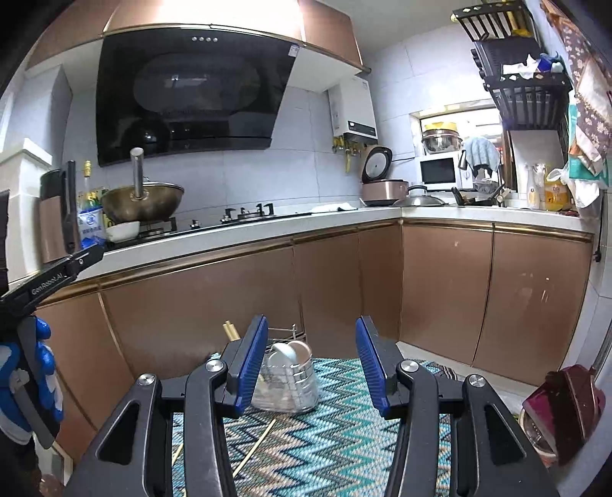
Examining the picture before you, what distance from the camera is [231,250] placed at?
0.595 m

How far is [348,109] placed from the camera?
1315 millimetres

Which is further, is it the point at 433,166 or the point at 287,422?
the point at 433,166

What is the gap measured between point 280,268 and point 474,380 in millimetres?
647

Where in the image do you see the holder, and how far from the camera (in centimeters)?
[289, 380], 36.5 centimeters

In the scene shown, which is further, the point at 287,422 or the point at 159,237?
the point at 159,237

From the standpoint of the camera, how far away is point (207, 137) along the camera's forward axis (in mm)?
917

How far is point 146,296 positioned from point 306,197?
1.089m

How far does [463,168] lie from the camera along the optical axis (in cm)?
95.7

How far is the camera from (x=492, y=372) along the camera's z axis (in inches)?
29.36

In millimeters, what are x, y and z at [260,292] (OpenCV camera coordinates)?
(-146, 93, 664)

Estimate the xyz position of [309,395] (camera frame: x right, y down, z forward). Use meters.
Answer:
(-0.003, 0.248, 0.382)

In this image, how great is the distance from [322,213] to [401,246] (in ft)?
1.627

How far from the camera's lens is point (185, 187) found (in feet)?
3.195

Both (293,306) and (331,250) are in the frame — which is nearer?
(293,306)

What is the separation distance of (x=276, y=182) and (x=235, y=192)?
0.249m

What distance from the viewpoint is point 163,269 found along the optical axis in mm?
490

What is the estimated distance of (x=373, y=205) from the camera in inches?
58.27
